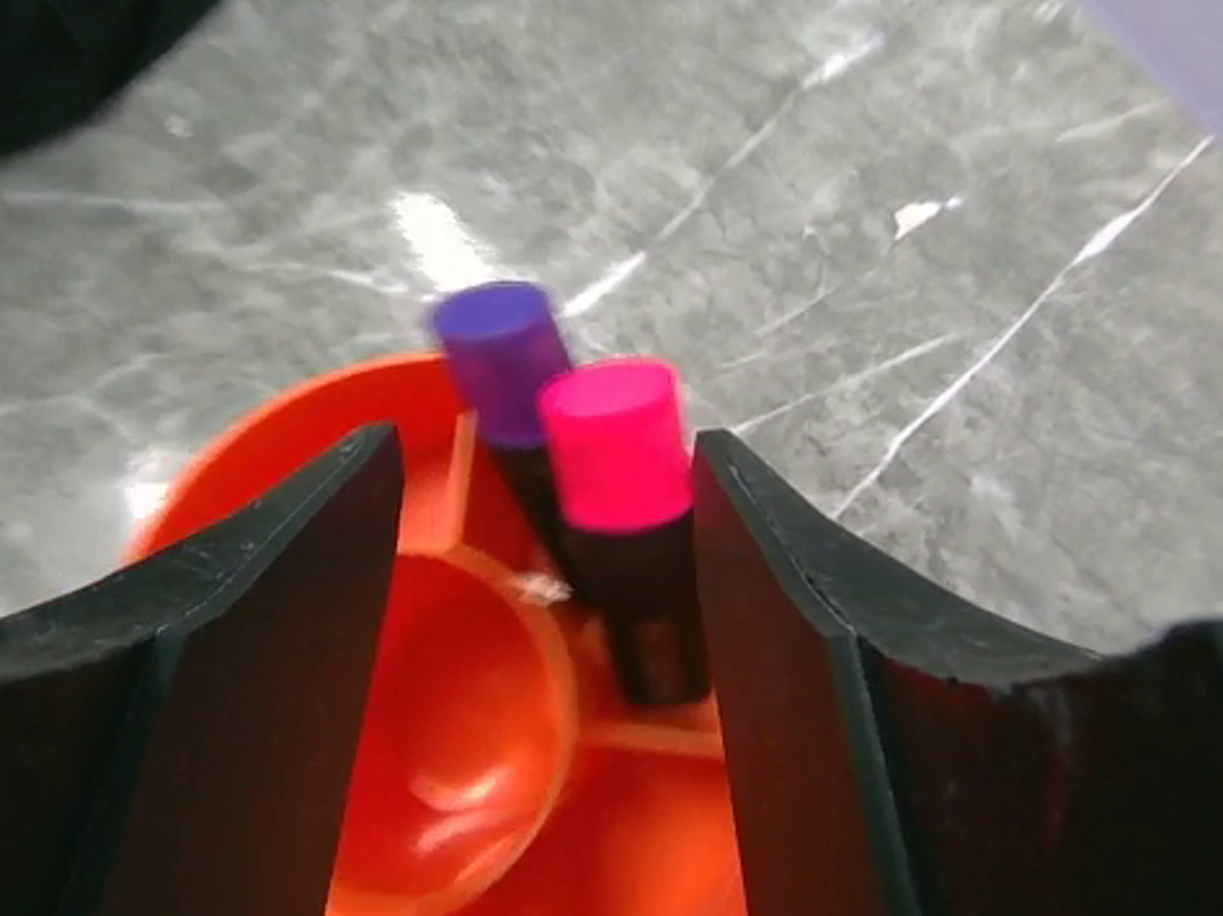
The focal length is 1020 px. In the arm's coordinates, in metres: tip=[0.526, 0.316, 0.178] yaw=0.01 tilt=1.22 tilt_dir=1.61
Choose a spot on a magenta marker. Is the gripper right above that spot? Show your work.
Magenta marker: at (612, 416)
Spot straight below the gripper: (575, 505)
Error right in the picture: about 0.008 m
Error up in the picture: about 0.014 m
Picture right, in the arm's axes = (cos(yaw), sin(yaw)) = (cos(0.01), sin(0.01)) = (1.000, 0.010)
Picture up, in the arm's axes = (-sin(yaw), cos(yaw)) = (-0.010, 1.000)
Move = error right * picture right + error up * picture up = 0.008 * (1.000, 0.010) + 0.014 * (-0.010, 1.000) = (0.008, 0.014) m
New position = tip + move = (0.526, 0.316) + (0.008, 0.014) = (0.534, 0.330) m
Length of the move = sqrt(0.008^2 + 0.014^2) = 0.016 m
Lined up (within 0.02 m)? 0.016 < 0.02, so yes
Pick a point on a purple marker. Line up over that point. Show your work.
Purple marker: at (496, 331)
Spot straight below the gripper: (575, 505)
Error right in the picture: about -0.013 m
Error up in the picture: about 0.030 m
Picture right, in the arm's axes = (cos(yaw), sin(yaw)) = (cos(0.01), sin(0.01)) = (1.000, 0.010)
Picture up, in the arm's axes = (-sin(yaw), cos(yaw)) = (-0.010, 1.000)
Move = error right * picture right + error up * picture up = -0.013 * (1.000, 0.010) + 0.030 * (-0.010, 1.000) = (-0.013, 0.030) m
New position = tip + move = (0.526, 0.316) + (-0.013, 0.030) = (0.513, 0.346) m
Length of the move = sqrt((-0.013)^2 + 0.030^2) = 0.033 m
Already lined up (within 0.02 m)? 0.033 >= 0.02, so no
